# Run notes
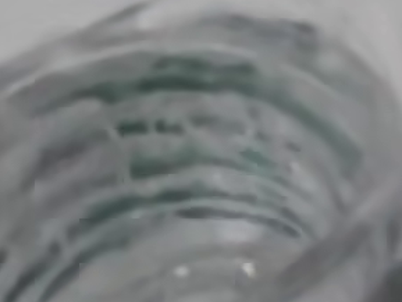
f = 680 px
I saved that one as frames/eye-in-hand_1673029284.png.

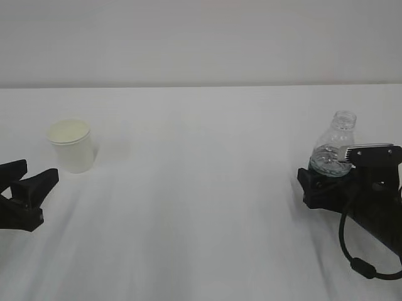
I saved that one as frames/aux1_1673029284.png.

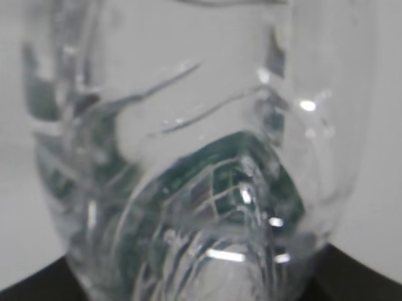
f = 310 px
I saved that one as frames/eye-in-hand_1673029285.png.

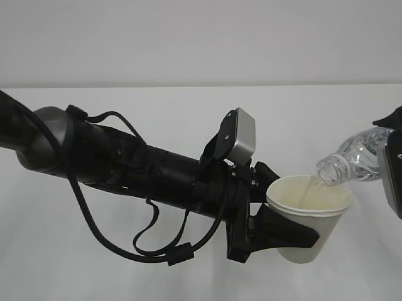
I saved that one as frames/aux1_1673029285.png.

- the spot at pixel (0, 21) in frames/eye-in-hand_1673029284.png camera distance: 25.3 centimeters
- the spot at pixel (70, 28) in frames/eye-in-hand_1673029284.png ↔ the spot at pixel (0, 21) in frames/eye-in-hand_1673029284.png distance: 2.9 centimeters
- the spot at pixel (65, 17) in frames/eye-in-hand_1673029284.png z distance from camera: 25.0 centimeters
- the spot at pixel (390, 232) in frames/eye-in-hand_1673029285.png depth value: 35.4 centimeters
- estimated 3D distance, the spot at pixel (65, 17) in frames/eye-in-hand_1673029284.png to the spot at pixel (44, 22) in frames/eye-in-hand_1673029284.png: 0.8 centimeters
